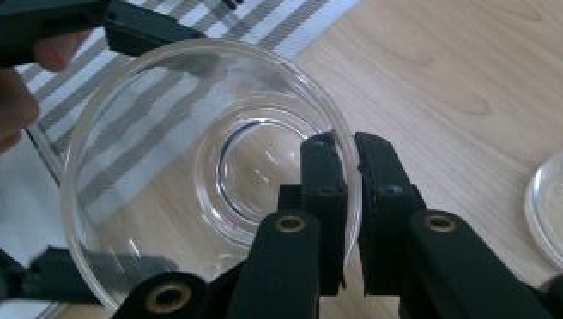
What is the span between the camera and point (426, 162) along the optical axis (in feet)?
0.63

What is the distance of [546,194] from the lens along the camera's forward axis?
17.0 cm

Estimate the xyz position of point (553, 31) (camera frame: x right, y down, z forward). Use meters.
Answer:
(0.152, -0.071, 0.192)

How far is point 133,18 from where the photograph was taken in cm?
13.1

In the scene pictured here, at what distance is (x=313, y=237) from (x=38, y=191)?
0.23 metres

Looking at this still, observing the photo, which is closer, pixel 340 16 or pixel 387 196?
pixel 387 196

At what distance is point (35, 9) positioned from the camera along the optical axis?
0.12m

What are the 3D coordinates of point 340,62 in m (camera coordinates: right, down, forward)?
(0.036, -0.058, 0.219)

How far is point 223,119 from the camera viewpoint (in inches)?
6.66

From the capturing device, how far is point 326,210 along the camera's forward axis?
79 millimetres

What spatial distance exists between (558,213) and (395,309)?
90 millimetres

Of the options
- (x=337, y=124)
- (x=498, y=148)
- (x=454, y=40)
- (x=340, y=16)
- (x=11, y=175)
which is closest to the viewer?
(x=337, y=124)

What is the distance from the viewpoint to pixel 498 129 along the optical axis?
0.609 ft

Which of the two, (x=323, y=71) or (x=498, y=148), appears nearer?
(x=498, y=148)

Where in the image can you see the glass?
(208, 175)

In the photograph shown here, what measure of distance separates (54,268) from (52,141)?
0.17m

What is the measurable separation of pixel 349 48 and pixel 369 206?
15.9 centimetres

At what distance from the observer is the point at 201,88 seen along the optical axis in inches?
6.03
